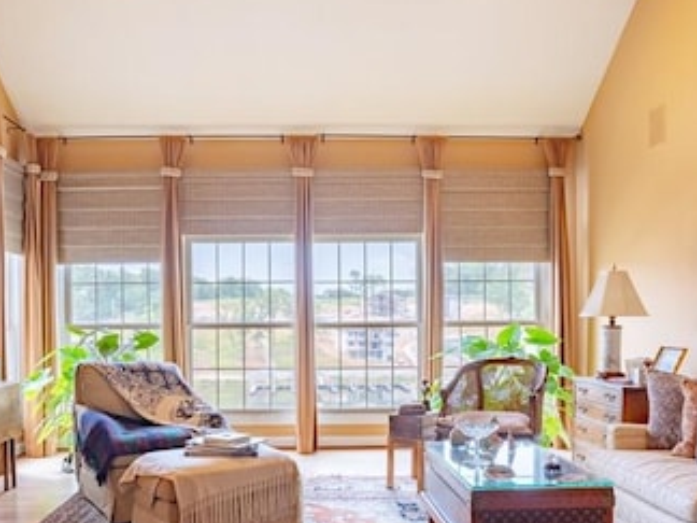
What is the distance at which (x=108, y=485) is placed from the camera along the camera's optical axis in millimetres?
3720

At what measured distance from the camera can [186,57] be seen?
5461 millimetres

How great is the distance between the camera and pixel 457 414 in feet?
15.6

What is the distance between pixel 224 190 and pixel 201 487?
11.0 ft

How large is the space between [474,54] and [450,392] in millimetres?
2653

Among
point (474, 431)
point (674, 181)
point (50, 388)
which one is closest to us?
point (474, 431)

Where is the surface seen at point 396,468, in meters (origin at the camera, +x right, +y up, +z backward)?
(0.38, -1.63, -5.29)

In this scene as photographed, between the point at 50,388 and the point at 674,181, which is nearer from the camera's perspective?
the point at 674,181

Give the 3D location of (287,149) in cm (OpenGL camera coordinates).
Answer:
(-55, 97, -615)

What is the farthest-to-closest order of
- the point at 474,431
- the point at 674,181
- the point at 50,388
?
the point at 50,388 → the point at 674,181 → the point at 474,431

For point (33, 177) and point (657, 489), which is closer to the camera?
point (657, 489)

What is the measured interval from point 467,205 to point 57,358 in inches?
152

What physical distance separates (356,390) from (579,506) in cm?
393

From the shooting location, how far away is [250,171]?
6.12 m

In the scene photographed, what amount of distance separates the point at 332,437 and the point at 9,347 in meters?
2.87

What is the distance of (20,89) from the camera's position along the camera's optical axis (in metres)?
5.65

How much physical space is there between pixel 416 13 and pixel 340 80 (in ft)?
2.67

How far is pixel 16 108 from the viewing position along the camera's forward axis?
5.80 m

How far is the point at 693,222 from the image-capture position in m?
4.57

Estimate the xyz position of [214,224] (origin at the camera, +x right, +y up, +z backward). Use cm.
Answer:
(-119, 31, -607)

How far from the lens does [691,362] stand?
14.8 feet

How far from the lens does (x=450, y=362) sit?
244 inches

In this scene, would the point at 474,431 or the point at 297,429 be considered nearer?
the point at 474,431
